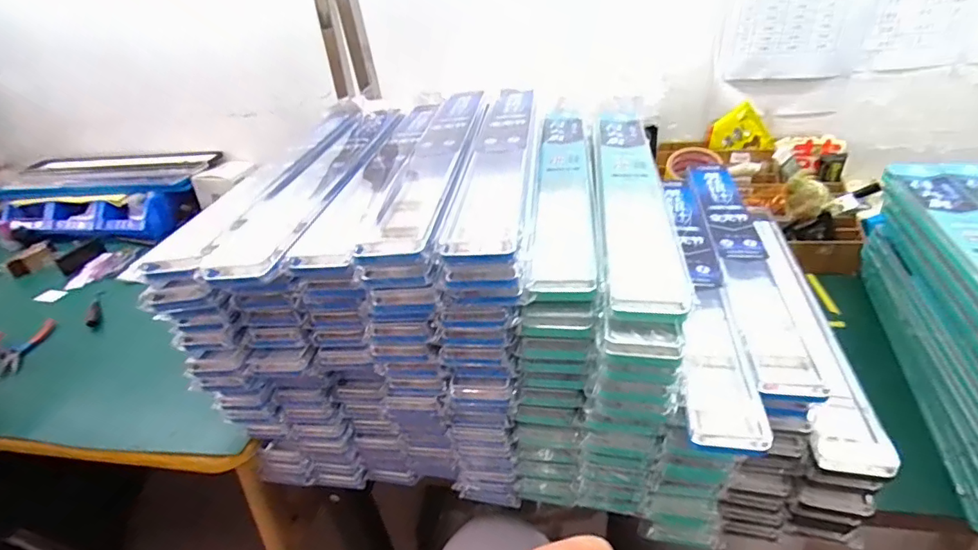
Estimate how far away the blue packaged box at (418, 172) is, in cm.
52.1
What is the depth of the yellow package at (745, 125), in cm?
84.9
